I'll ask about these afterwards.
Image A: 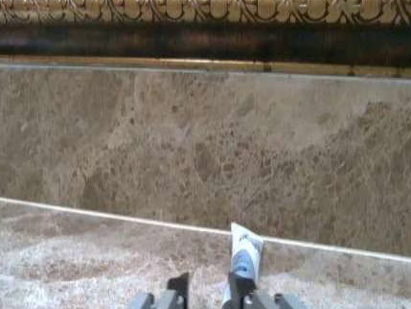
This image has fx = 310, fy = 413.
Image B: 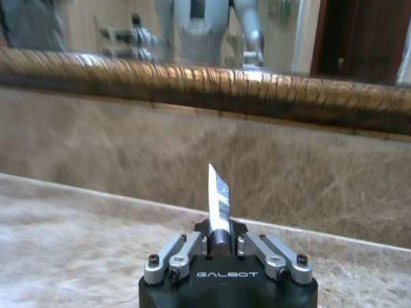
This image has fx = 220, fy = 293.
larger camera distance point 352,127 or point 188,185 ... point 188,185
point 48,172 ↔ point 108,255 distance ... 22.4 centimetres
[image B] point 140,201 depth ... 39.1 centimetres
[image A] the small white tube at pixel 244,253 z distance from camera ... 26.3 centimetres
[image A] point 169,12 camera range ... 28.1 centimetres
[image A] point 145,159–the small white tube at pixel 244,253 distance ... 13.1 centimetres
